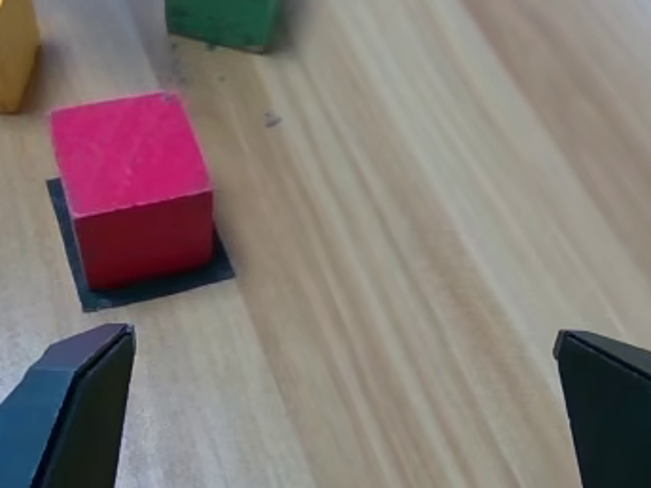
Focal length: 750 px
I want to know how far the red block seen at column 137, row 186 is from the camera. 20.8 centimeters
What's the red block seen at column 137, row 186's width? 4.0 centimeters
